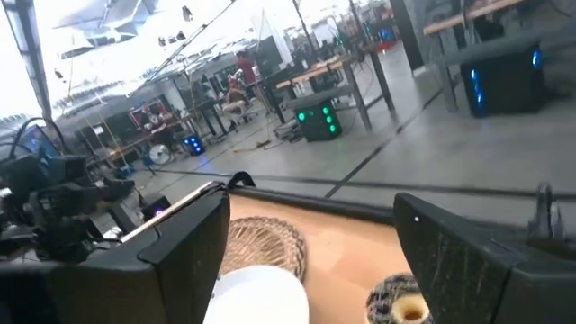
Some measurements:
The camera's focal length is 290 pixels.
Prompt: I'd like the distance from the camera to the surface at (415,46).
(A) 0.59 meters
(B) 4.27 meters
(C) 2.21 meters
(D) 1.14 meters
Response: B

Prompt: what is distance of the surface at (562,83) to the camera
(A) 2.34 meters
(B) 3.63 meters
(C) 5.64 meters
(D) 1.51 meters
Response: A

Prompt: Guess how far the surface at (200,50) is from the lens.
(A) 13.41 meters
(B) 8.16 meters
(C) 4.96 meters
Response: C

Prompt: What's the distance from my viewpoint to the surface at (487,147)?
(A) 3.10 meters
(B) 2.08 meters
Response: B

